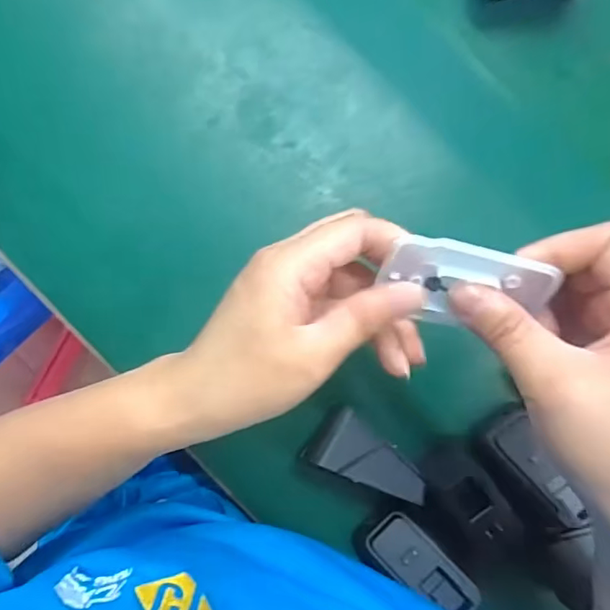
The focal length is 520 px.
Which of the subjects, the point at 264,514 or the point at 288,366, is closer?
the point at 288,366

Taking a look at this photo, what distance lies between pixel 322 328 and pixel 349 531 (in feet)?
0.58

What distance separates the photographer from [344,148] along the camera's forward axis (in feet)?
1.11

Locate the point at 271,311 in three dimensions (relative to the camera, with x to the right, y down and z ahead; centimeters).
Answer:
(-1.5, 0.3, 20.6)

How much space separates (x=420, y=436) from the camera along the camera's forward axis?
1.091 feet

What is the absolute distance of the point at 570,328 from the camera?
0.25 m

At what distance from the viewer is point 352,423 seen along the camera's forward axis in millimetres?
305

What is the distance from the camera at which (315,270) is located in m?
0.21

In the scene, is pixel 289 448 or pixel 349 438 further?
pixel 289 448

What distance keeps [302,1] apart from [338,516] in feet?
1.06

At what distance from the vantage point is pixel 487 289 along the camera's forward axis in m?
0.23

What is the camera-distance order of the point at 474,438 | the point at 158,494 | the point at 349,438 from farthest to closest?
the point at 158,494, the point at 474,438, the point at 349,438

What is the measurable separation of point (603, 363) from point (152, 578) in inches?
7.34

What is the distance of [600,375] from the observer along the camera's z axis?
8.10 inches

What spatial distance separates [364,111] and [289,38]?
0.07m

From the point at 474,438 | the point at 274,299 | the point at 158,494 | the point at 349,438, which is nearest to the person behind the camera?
the point at 274,299

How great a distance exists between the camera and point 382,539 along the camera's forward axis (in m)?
0.31

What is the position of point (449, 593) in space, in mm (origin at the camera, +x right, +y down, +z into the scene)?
(78, 163, 306)

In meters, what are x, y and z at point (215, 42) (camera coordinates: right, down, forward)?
(-0.060, -0.168, 0.334)

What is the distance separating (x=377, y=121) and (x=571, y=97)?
0.13m

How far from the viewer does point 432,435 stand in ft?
1.09

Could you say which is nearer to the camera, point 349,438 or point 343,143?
point 349,438

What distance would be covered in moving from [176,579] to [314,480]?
14.5 cm
